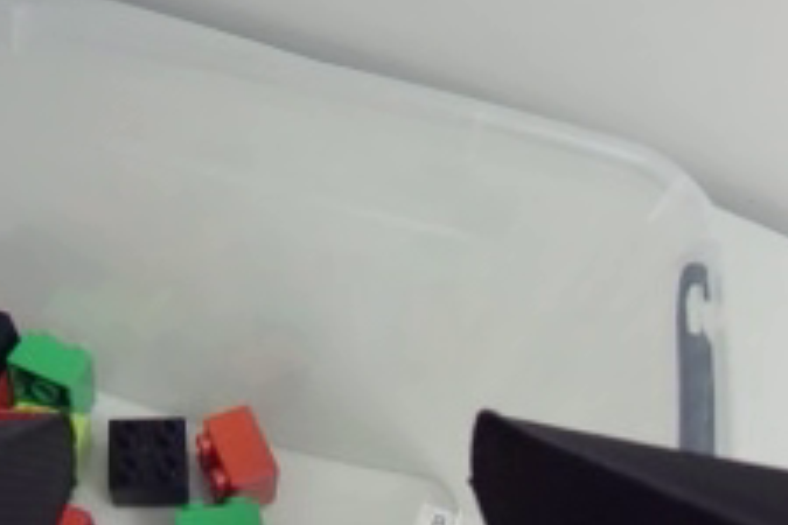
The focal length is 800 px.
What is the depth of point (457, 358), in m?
0.268
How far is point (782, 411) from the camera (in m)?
0.352
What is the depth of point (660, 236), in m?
0.203
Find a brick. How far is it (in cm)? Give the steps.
Position in the image: (239, 453)
Edges: (221, 410), (250, 496)
Apparent span = √((250 − 221)² + (496 − 410)²) = 91 px
True span ≈ 3.5 cm
Depth = focal length × true span ÷ apparent span = 800 × 3.5 ÷ 91 = 30.8 cm
